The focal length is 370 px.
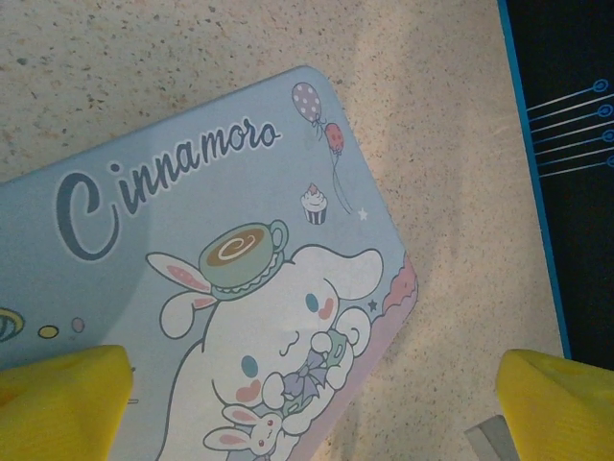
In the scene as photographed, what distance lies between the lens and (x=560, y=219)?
588mm

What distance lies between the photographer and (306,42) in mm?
274

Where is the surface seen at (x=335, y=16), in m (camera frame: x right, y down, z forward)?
(0.023, -0.172, 0.300)

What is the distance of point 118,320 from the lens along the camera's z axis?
102 mm

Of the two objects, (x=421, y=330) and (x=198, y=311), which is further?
(x=421, y=330)

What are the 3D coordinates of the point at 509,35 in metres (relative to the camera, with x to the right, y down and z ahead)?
(0.330, -0.317, 0.601)

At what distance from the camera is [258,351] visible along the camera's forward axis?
5.06 inches

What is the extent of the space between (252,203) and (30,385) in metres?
0.08

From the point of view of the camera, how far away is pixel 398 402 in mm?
289

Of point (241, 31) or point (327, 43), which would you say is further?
point (327, 43)

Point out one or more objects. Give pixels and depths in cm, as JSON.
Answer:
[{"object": "pale cartoon-printed box", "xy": [193, 289], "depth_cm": 11.6}]

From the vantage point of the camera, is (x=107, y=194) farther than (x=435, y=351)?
No

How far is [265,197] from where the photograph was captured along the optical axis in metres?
0.14

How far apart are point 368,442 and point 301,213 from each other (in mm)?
199

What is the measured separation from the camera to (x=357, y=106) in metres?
0.30

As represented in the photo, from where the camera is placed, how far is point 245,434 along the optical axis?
0.399 feet

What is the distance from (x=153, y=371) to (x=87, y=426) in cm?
2.9

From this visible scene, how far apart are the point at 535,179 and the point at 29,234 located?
662mm
